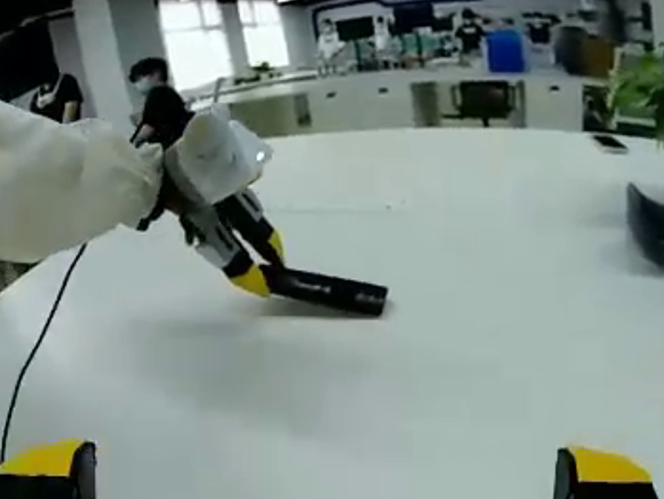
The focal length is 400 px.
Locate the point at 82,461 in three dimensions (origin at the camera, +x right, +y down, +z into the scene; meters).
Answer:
(-0.066, 0.057, 0.081)

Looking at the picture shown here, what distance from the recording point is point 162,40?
342.2 cm

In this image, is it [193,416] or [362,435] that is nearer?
[362,435]

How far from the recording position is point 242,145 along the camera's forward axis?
0.314 meters

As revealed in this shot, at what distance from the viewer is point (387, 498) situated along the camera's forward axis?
0.755ft

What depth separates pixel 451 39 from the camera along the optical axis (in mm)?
4345

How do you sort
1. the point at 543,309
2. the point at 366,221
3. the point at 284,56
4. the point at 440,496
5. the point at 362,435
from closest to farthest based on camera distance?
the point at 440,496, the point at 362,435, the point at 543,309, the point at 366,221, the point at 284,56

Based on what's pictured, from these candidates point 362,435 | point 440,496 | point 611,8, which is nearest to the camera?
point 440,496

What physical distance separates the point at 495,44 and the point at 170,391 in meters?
2.965

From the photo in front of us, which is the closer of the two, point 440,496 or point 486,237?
point 440,496

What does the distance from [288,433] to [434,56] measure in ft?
16.276

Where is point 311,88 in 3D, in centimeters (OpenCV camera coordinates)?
(-14.5, -115.3, 271.7)

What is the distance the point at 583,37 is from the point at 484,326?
2.967m

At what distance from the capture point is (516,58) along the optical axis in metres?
2.420

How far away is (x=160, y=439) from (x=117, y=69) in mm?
3837

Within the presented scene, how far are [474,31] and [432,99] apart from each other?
96.05 inches

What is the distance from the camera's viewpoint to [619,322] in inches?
12.65

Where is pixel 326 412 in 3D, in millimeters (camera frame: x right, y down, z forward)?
(-4, 132, 306)

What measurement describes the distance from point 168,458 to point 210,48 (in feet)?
17.766

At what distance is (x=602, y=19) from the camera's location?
3.636 meters

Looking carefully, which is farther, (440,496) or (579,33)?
(579,33)

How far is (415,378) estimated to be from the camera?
323 millimetres

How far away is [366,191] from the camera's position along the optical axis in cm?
71.6
